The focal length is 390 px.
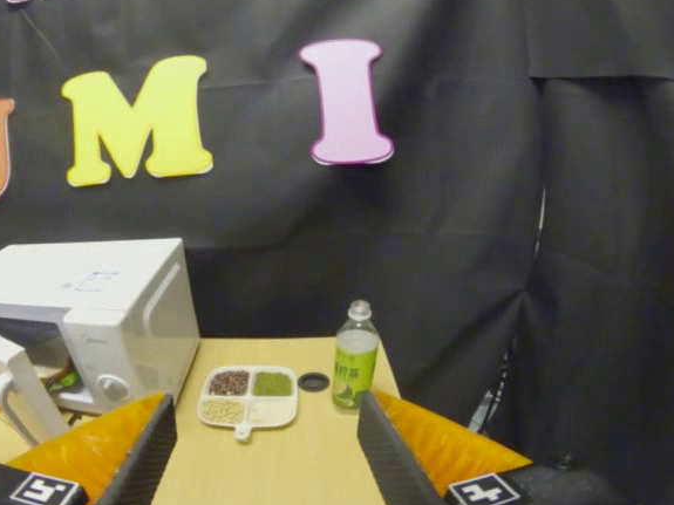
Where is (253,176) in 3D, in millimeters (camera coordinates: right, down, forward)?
(-169, -181, 754)

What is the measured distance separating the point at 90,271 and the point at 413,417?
21.53 inches

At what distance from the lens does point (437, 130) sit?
29.79 inches

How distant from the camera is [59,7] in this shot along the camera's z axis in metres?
0.54

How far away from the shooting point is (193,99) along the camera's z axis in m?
0.70

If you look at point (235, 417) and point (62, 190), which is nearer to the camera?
point (235, 417)

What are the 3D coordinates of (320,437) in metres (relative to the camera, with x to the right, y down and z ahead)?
(-0.011, 0.301, 0.483)

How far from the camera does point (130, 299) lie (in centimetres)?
41.2

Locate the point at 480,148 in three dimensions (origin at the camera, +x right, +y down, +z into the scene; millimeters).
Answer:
(328, -257, 772)

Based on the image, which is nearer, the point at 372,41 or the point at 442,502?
the point at 442,502

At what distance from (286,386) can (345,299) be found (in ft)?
1.04

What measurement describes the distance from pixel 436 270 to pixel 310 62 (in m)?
0.58

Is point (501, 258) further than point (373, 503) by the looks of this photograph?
Yes

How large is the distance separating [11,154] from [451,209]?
108.6cm

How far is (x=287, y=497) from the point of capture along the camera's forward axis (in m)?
0.37

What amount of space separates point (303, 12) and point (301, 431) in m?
0.90

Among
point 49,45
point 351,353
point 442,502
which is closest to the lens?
point 442,502

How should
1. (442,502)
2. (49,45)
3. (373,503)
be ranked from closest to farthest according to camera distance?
(442,502) < (373,503) < (49,45)

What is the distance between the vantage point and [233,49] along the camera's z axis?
67.9 cm

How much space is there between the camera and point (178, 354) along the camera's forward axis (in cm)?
56.3

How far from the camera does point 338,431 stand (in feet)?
1.63

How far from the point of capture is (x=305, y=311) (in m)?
0.86

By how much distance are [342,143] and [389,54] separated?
9.72 inches
